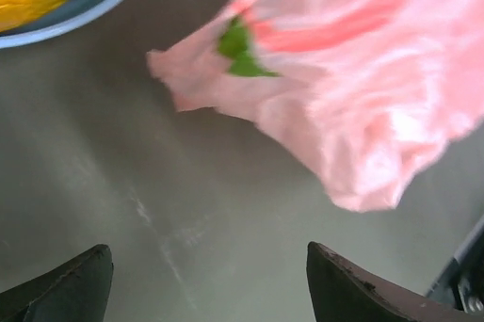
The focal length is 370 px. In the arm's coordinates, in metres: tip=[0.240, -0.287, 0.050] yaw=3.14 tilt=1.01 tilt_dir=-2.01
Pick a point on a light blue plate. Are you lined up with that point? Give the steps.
Light blue plate: pixel (88, 7)
Spot straight below the gripper: (162, 244)
Error right in the picture: about -0.045 m
Error up in the picture: about 0.091 m
Picture right, in the arm's axes = (cos(yaw), sin(yaw)) = (cos(3.14), sin(3.14)) = (-1.000, 0.002)
Picture up, in the arm's axes = (-sin(yaw), cos(yaw)) = (-0.002, -1.000)
Move = error right * picture right + error up * picture up = -0.045 * (-1.000, 0.002) + 0.091 * (-0.002, -1.000) = (0.045, -0.091) m
Goal = tip + move = (0.240, -0.287) + (0.045, -0.091) = (0.285, -0.378) m
Length of the move = sqrt(0.045^2 + (-0.091)^2) = 0.102 m
Lined up (within 0.02 m)? 0.102 >= 0.02, so no
